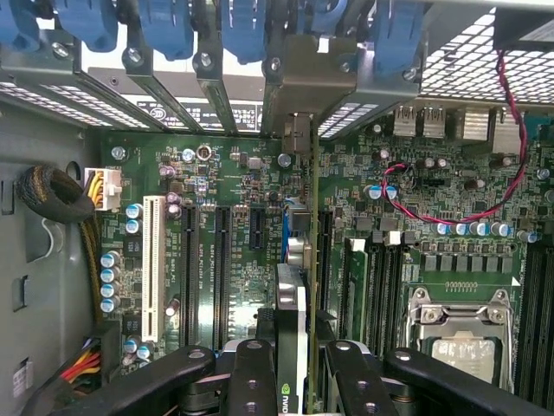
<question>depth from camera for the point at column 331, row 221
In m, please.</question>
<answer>I'd estimate 0.212 metres.</answer>
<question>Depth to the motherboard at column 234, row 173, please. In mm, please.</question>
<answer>About 210 millimetres.</answer>
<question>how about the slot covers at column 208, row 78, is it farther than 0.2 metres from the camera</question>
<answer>No.</answer>
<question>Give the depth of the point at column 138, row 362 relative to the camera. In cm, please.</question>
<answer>It's 21.0 centimetres away.</answer>
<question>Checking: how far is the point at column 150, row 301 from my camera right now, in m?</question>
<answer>Estimated at 0.200 metres.</answer>
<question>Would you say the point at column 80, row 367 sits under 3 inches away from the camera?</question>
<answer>No.</answer>
